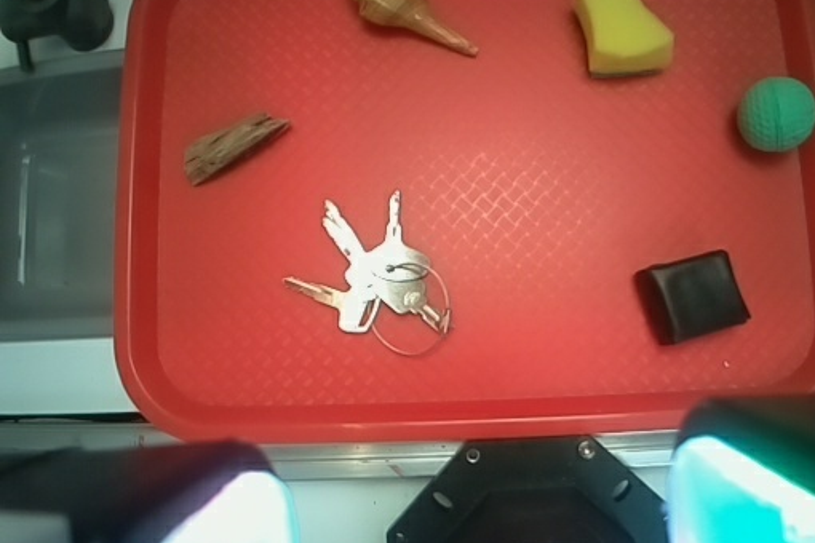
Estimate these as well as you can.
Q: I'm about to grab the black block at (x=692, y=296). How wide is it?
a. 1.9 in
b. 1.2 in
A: a
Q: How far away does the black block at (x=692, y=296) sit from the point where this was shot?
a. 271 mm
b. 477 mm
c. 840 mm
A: a
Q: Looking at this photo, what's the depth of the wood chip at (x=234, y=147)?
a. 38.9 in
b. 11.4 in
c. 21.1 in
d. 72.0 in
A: b
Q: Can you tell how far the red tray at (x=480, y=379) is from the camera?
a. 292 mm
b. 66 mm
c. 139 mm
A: a
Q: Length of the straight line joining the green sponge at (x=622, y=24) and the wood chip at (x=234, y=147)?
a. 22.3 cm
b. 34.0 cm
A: a
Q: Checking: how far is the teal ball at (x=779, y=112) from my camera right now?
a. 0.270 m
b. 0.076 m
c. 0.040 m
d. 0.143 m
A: a
